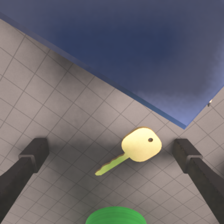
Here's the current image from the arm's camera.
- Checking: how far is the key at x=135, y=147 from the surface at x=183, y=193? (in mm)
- It's about 71mm.
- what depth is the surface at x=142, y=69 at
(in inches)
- About 1.1in.
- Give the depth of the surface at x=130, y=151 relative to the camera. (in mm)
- I'd estimate 113mm.
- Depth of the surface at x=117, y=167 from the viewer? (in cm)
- Roughly 12.3cm from the viewpoint.
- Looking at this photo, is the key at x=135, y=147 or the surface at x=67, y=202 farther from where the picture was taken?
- That would be the surface at x=67, y=202.
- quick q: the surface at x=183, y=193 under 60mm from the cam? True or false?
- False.
